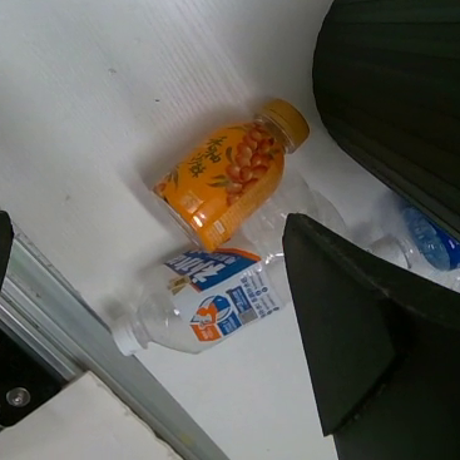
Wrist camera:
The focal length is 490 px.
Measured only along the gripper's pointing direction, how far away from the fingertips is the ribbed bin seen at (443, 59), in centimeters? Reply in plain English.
Along where the gripper points, the separation between its tips and the ribbed bin seen at (443, 59) is 9.5 cm.
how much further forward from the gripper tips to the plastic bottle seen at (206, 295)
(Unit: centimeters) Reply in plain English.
The forward offset of the plastic bottle seen at (206, 295) from the gripper's fingertips along the gripper's axis is 7.3 cm.
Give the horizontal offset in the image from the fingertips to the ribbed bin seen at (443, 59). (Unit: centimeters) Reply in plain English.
The lateral shift required before the jaws line up with the ribbed bin seen at (443, 59) is 13.1 cm to the right.
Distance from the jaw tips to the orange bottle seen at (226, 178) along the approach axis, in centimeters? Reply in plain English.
The approach depth from the fingertips to the orange bottle seen at (226, 178) is about 12.2 cm.
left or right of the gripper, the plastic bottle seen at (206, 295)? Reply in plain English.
Relative to the gripper, the plastic bottle seen at (206, 295) is on the right.
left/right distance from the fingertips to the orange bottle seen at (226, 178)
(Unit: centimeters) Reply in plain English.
Measured sideways from the fingers, the position of the orange bottle seen at (226, 178) is 4.7 cm to the right.
